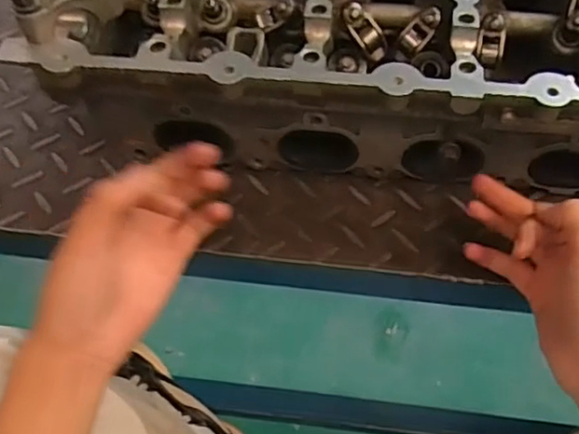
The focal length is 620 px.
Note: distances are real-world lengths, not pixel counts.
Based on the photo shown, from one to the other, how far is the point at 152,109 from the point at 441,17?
0.686 ft

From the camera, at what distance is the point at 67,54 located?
39.0cm

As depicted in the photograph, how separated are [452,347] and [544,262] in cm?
70.7

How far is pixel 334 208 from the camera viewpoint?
478 millimetres

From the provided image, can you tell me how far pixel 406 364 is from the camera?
3.640 feet

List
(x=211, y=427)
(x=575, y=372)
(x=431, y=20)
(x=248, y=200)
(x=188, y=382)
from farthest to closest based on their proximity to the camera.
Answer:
(x=188, y=382) → (x=211, y=427) → (x=248, y=200) → (x=431, y=20) → (x=575, y=372)

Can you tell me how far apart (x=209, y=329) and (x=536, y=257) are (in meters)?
0.84

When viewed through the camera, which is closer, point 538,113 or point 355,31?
point 538,113

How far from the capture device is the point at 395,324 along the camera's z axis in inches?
44.73

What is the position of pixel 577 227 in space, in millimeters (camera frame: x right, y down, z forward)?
(166, 6, 346)

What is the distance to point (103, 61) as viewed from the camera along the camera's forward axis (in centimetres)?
38.9

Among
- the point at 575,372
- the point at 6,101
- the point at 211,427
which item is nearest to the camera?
the point at 575,372

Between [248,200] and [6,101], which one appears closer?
[248,200]

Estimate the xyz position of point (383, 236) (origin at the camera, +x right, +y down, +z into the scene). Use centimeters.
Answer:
(7.2, 1.5, 46.5)

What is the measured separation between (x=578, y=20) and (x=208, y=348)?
0.92 m

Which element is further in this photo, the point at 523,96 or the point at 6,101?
the point at 6,101

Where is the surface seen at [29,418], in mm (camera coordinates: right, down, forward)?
(-143, 113, 357)

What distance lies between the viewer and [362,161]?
0.47 metres

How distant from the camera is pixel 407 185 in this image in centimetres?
48.9

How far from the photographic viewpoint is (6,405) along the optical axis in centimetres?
36.0

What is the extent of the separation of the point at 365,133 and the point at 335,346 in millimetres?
765

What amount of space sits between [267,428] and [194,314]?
0.26 metres

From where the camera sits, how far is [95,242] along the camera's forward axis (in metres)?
0.36
